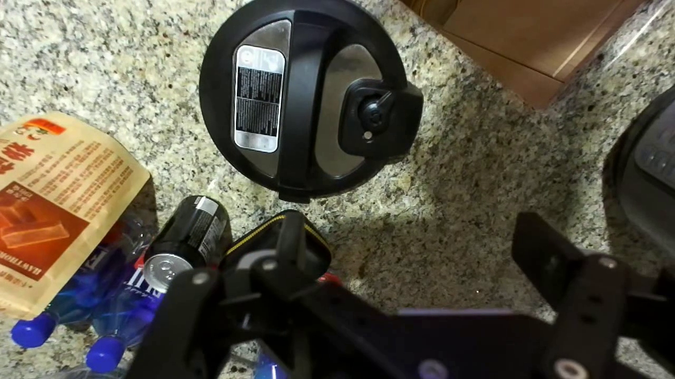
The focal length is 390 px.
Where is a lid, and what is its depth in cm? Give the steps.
Position in the image: (306, 106)
Endpoints: (221, 152), (388, 35)
Size in pixels = √((388 − 221)² + (152 − 35)²) = 204 px
Physical size ≈ 21.6 cm
Distance from the camera = focal length × physical size ÷ size in pixels = 390 × 21.6 ÷ 204 = 41.3 cm
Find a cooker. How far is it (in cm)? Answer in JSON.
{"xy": [651, 168], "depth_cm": 39.9}
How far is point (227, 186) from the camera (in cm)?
49.2
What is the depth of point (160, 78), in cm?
42.7
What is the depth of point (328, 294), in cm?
9.4
